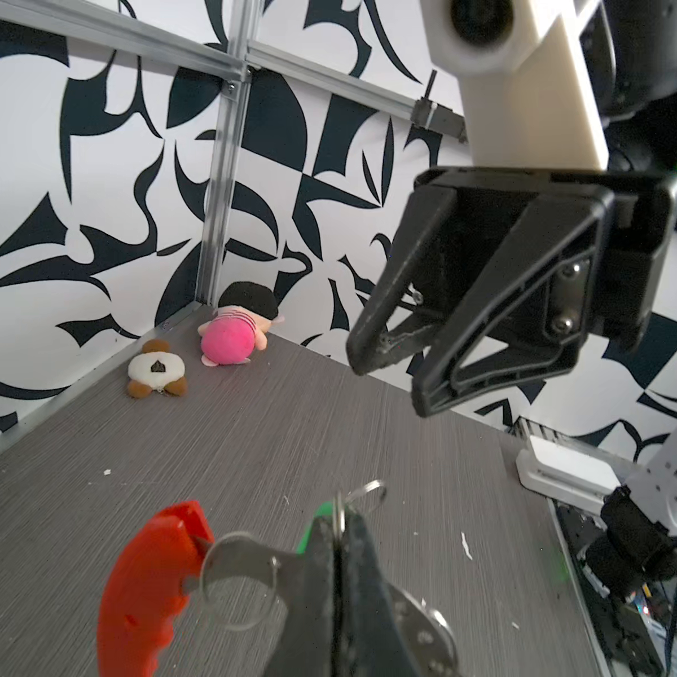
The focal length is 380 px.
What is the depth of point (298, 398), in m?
0.650
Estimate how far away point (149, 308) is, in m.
0.684
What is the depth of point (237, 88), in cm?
66.2
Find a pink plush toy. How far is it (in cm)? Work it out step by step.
Location: (233, 332)
Endpoints: (212, 365), (267, 288)
Apparent size = √((267 − 212)² + (365 − 288)²) = 95 px
True size ≈ 17.1 cm
Depth = focal length × true size ÷ apparent size = 380 × 17.1 ÷ 95 = 68.4 cm
